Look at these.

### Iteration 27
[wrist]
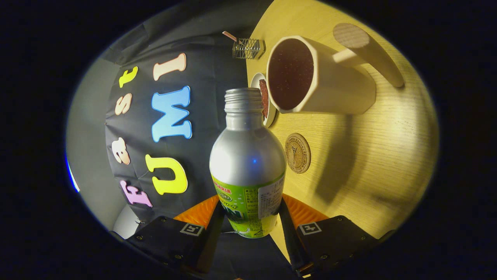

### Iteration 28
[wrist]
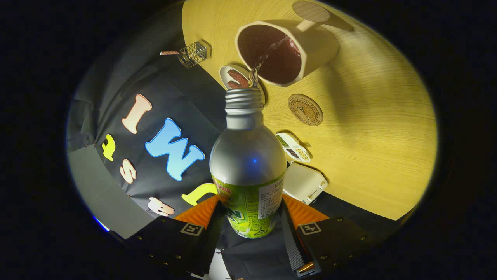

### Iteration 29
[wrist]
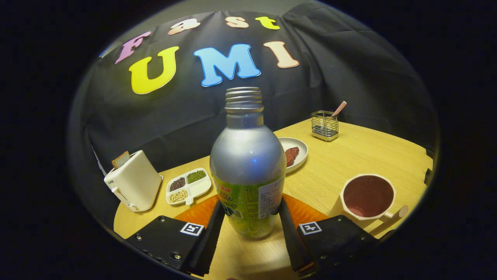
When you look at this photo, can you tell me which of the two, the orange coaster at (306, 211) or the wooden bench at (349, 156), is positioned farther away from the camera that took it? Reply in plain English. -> The wooden bench is more distant.
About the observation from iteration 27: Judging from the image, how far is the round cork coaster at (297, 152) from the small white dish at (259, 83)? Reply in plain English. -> Just about 29 centimetres.
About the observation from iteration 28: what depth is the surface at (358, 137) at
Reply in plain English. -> 19 centimetres from the camera.
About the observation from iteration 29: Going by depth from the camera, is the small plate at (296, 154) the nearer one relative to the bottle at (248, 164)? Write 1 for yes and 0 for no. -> 0
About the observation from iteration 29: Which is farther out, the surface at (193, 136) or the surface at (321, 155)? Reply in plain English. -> The surface at (193, 136) sits farther back.
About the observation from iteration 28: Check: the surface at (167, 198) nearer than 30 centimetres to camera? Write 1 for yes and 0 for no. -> 0
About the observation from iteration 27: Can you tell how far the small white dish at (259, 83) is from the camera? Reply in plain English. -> I'd estimate 37 centimetres.
